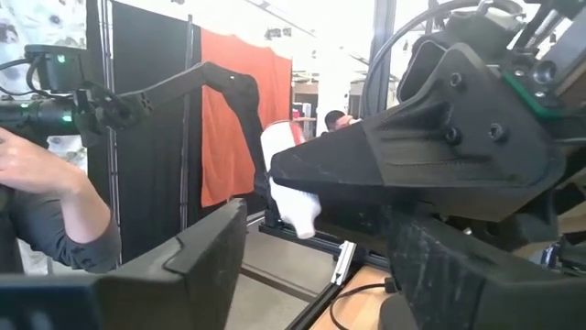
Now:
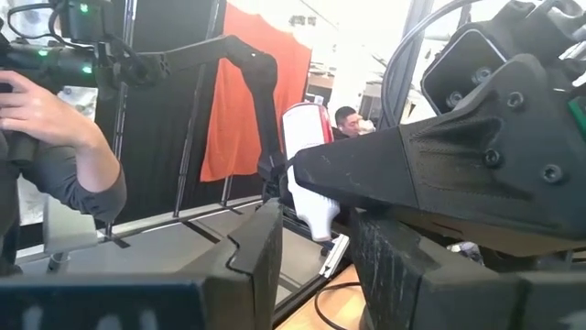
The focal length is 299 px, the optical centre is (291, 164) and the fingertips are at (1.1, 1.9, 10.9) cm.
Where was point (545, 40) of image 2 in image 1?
[488, 37]
